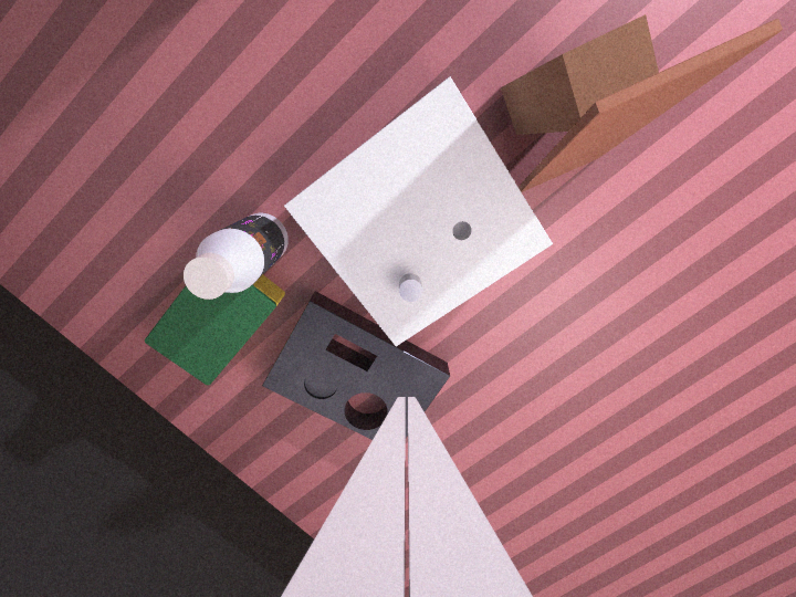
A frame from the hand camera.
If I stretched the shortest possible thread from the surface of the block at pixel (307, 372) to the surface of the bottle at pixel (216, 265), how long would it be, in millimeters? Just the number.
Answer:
47
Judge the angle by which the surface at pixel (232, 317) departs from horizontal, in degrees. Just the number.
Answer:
0
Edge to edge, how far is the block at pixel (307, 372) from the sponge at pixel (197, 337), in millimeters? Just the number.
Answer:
24
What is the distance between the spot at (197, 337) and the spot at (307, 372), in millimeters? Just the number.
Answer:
110
